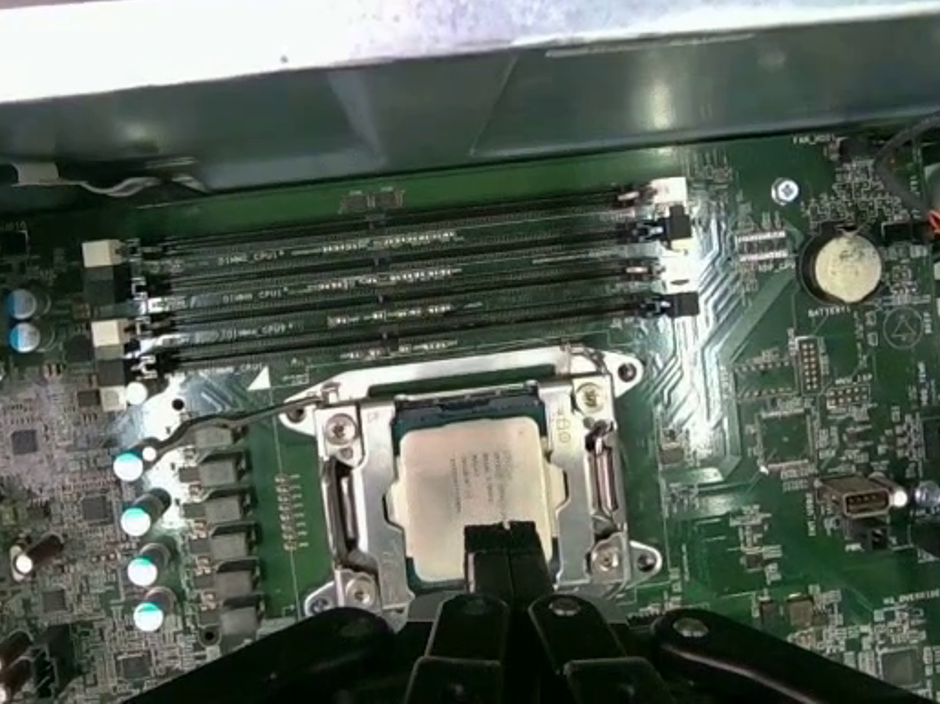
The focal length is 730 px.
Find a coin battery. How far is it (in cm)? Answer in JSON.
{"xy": [838, 267], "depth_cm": 20.5}
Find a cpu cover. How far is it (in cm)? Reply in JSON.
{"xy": [595, 470], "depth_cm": 20.3}
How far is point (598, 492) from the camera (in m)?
0.203
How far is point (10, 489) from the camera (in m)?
0.198
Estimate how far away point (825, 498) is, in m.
0.211
